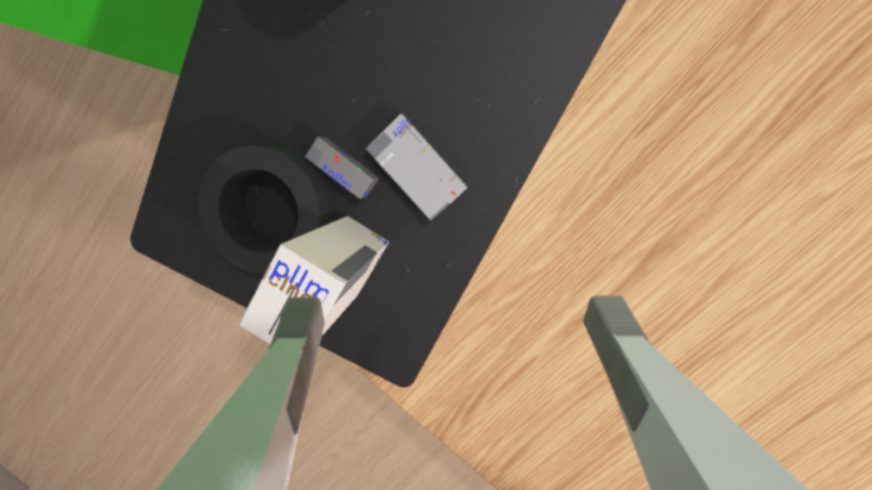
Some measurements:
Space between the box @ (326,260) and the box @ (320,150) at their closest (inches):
1.0
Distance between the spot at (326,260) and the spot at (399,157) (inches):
5.3
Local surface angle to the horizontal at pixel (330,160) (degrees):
1
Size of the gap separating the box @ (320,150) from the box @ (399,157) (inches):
0.5
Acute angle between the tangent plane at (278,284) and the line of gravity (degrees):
90
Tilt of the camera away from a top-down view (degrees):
12
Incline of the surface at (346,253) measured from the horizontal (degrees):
90
